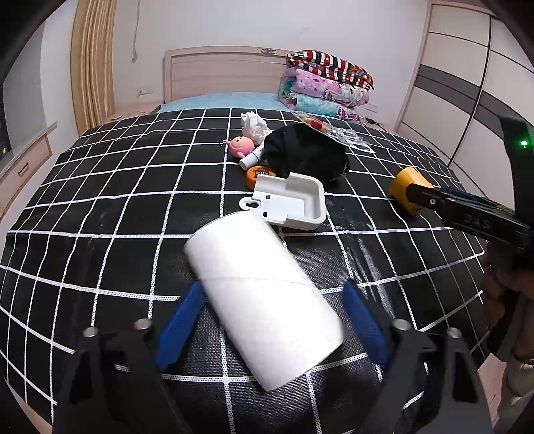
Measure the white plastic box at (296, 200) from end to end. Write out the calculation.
True size ≈ 6.6 cm
Opposite edges: (252, 193), (325, 206)
Apparent size = √((325 − 252)² + (206 − 193)²) = 74 px
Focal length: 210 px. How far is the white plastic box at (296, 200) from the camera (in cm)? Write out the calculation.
Depth = focal length × true size / apparent size = 210 × 6.6 / 74 = 18.7 cm
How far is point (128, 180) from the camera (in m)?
0.18
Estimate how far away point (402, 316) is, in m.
0.13
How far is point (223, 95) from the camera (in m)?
1.44
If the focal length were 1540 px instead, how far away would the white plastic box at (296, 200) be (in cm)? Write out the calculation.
Depth = focal length × true size / apparent size = 1540 × 6.6 / 74 = 137.4 cm
